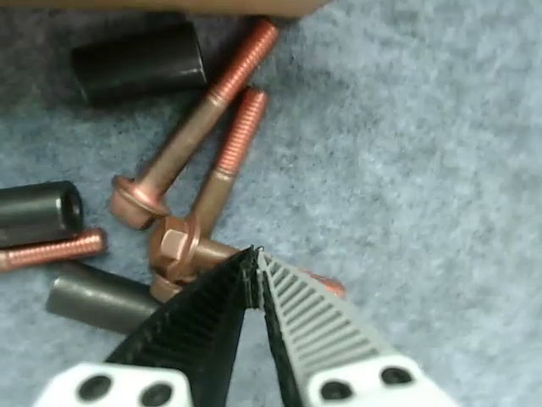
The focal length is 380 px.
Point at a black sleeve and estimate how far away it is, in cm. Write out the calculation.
Pixel: (38, 213)
Endpoints: (35, 184), (43, 242)
Size in pixels = √((43 - 35)² + (242 - 184)²) = 59 px
True size ≈ 1.8 cm
Distance from the camera = focal length × true size / size in pixels = 380 × 1.8 / 59 = 11.6 cm
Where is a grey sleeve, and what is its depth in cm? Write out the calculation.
Pixel: (94, 297)
Endpoints: (93, 326), (109, 273)
Size in pixels = √((109 - 93)² + (326 - 273)²) = 55 px
True size ≈ 1.8 cm
Distance from the camera = focal length × true size / size in pixels = 380 × 1.8 / 55 = 12.4 cm
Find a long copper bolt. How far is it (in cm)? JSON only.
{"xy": [190, 136], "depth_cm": 12.0}
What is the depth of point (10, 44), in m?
0.114
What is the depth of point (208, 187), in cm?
12.6
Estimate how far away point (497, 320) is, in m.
0.165
